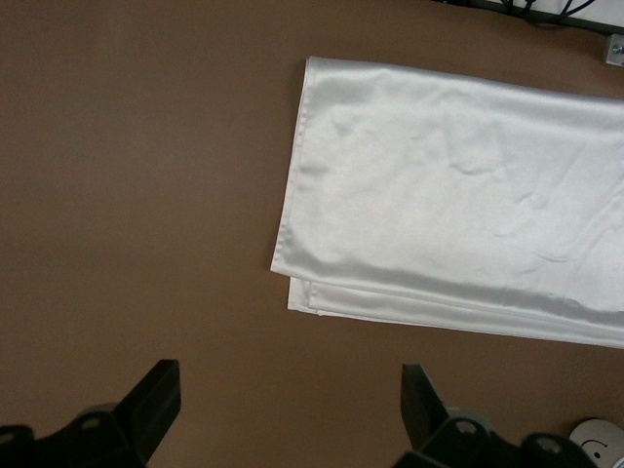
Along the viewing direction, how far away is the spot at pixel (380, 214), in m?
0.546 meters
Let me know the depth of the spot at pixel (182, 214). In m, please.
0.543 meters
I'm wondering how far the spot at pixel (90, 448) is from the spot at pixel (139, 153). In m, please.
0.511 meters
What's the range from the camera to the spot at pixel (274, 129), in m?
0.536 meters
